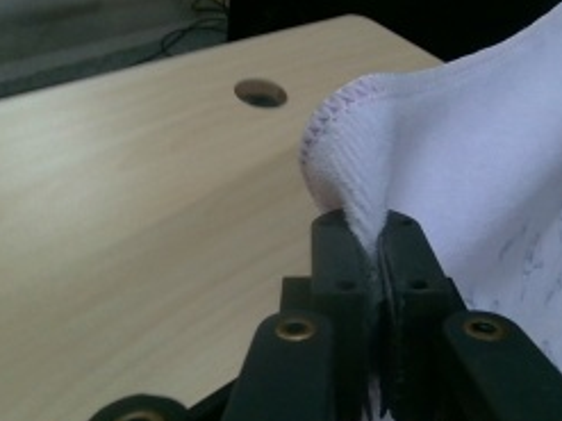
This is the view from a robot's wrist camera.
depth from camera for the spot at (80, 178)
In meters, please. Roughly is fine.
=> 0.34 meters
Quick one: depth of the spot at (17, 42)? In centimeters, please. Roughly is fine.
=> 160 centimeters
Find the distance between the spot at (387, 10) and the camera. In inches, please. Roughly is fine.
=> 48 inches
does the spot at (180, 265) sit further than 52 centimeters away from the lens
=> no
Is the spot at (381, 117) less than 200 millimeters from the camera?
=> yes
